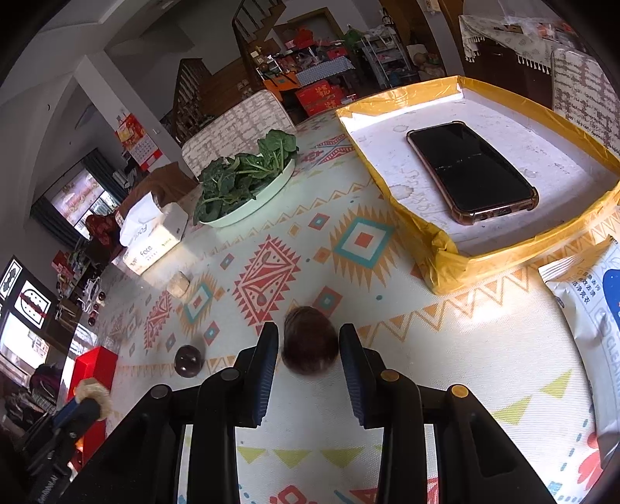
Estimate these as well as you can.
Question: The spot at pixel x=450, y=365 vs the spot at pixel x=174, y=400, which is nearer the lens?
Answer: The spot at pixel x=174, y=400.

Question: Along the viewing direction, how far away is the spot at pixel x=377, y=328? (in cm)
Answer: ~13.4 centimeters.

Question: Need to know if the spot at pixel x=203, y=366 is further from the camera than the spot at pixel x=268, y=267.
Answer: No.

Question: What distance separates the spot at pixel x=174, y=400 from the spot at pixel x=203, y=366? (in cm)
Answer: ~12.5 centimeters.

